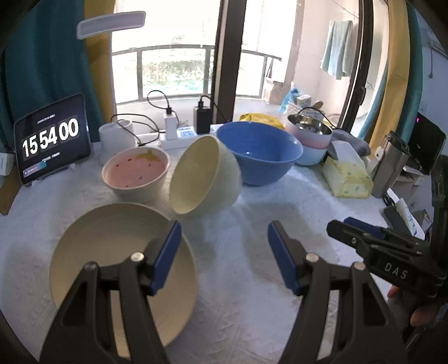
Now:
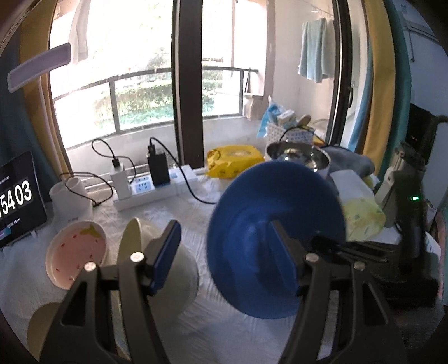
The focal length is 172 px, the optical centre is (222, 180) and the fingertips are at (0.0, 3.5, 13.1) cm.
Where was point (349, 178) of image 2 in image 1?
[346, 148]
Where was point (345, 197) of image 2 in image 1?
[342, 160]
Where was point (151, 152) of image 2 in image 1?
[200, 106]
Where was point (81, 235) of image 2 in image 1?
[135, 159]
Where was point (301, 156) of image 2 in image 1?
[312, 127]
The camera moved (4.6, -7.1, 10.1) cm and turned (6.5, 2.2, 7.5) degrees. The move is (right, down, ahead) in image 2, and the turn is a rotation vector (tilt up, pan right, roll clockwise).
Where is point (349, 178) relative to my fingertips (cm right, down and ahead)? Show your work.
Same point in image 1: (346, 148)
Lens distortion: too large to triangulate
Estimated depth ≈ 23.4 cm
Right of the camera ≈ 21.5 cm
Down from the camera ≈ -0.4 cm
Offset = (right, down, depth) − fingertips = (21.5, -0.4, 23.4) − (0.0, 3.5, 13.1) = (21.5, -3.9, 10.3) cm
Between the fingers? no
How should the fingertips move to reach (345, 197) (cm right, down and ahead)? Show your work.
Same point in image 1: (342, 160)
Lens distortion: too large to triangulate
Estimated depth ≈ 22.2 cm
Right of the camera ≈ 19.6 cm
Down from the camera ≈ 2.7 cm
Offset = (right, down, depth) − fingertips = (19.6, 2.7, 22.2) − (0.0, 3.5, 13.1) = (19.6, -0.8, 9.1) cm
Between the fingers? no
